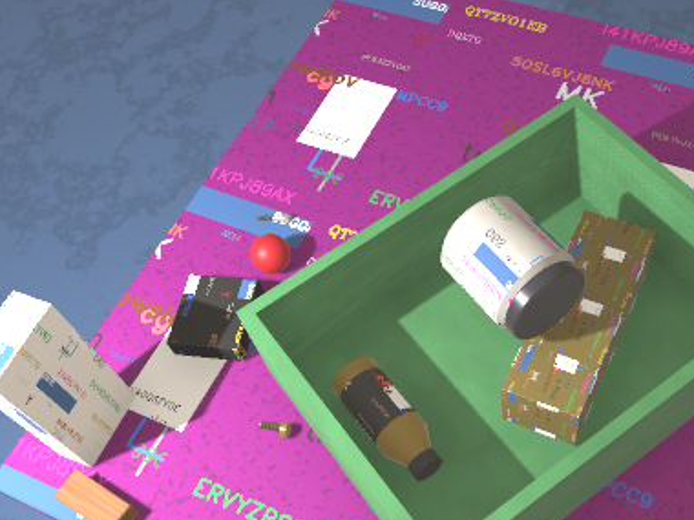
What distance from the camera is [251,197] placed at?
0.995 metres

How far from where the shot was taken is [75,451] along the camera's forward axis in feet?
2.629

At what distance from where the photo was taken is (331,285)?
794 mm

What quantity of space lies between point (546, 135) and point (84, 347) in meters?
0.484

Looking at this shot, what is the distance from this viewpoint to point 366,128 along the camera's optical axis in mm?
1027

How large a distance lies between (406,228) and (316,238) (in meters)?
0.168

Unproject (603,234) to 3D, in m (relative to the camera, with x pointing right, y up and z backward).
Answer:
(0.250, 0.025, -0.800)

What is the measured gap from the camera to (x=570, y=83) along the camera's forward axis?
1.014 m

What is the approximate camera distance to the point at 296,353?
83.6 cm

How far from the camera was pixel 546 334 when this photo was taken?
2.455 ft

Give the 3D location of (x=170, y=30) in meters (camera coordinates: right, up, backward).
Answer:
(-0.422, 0.553, -2.183)

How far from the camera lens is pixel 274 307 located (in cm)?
76.7

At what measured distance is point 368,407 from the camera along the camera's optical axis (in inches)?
29.92

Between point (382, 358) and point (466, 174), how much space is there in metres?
0.201

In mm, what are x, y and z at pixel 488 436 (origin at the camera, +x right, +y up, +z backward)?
(134, -168, -770)
